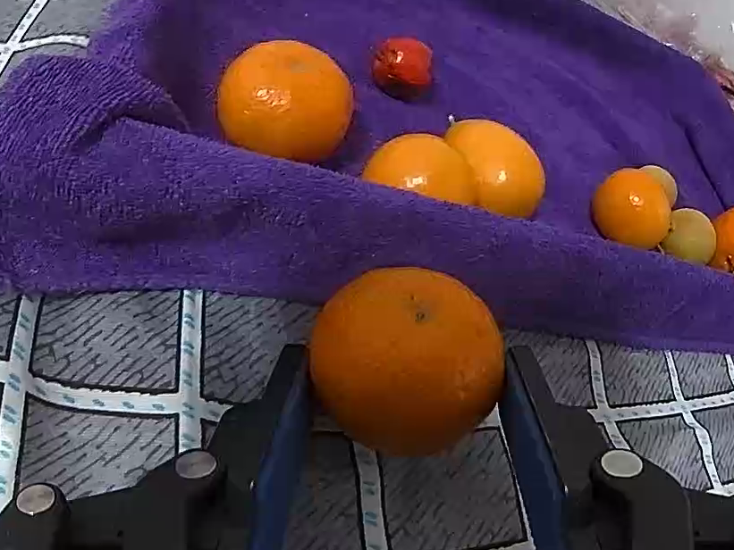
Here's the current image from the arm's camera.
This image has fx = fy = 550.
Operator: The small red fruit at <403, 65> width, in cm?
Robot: 2.3 cm
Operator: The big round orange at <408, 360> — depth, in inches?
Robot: 4.0 in
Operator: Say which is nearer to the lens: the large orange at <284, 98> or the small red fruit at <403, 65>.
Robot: the large orange
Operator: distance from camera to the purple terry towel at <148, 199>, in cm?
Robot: 10.9 cm
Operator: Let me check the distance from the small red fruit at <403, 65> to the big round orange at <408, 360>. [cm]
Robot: 13.1 cm
